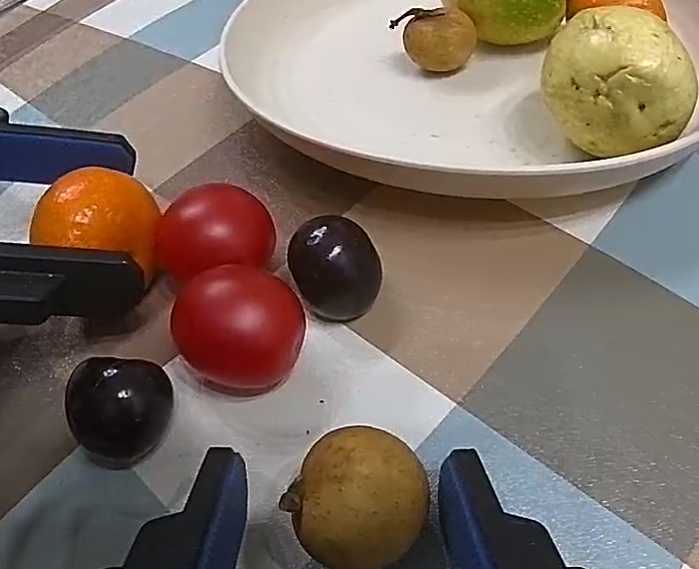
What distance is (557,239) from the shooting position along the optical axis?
6.75 inches

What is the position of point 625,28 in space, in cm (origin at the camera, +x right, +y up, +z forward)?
(7.8, 7.3, 15.1)

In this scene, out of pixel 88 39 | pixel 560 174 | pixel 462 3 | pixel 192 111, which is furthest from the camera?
pixel 88 39

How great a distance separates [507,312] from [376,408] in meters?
0.043

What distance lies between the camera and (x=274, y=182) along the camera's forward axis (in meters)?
0.202

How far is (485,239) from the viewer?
0.573 ft

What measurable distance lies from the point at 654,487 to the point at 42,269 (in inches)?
5.92

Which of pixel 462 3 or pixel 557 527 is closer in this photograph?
pixel 557 527

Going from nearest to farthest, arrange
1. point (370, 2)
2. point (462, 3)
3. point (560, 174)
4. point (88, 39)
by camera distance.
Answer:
1. point (560, 174)
2. point (462, 3)
3. point (370, 2)
4. point (88, 39)

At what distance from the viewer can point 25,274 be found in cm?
13.1

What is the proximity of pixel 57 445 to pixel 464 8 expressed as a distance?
20.2 cm

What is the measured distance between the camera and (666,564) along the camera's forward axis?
0.360 feet

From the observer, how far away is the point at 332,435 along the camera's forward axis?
0.382 ft

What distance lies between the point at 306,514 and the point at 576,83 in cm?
13.4

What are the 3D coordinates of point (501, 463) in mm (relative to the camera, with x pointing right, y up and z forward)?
(34, -40, 131)

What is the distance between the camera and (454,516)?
0.102m

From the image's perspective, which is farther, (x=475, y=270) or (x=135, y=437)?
(x=475, y=270)

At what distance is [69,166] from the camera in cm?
17.6

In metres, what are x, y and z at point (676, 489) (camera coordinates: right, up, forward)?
(0.074, -0.045, 0.120)

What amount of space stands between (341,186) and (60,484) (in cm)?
12.3

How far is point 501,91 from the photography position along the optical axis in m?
0.214

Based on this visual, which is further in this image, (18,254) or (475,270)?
(475,270)

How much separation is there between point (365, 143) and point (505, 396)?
0.102 metres
